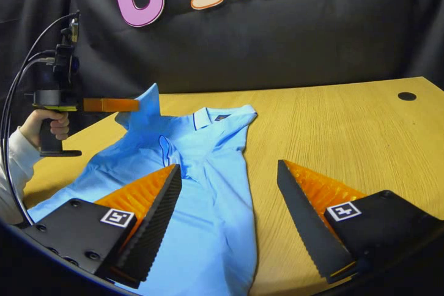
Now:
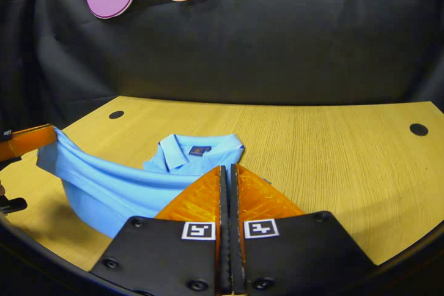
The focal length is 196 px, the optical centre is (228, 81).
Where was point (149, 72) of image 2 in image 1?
[178, 68]
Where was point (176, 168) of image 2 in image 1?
[202, 128]
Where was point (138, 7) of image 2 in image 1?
[166, 15]
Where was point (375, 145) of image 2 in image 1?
[365, 107]
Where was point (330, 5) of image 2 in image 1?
[314, 2]
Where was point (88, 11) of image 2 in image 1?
[123, 22]
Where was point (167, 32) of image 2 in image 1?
[191, 34]
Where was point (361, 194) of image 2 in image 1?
[351, 139]
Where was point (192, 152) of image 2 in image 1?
[217, 119]
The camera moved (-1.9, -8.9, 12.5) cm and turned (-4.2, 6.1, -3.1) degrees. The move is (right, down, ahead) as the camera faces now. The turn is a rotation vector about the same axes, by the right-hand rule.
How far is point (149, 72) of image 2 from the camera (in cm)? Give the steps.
In image 1: (178, 68)
Lens distortion: too large to triangulate
Depth ≈ 55.4 cm
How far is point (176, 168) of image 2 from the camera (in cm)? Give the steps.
In image 1: (202, 128)
Lens distortion: too large to triangulate
Depth ≈ 32.0 cm
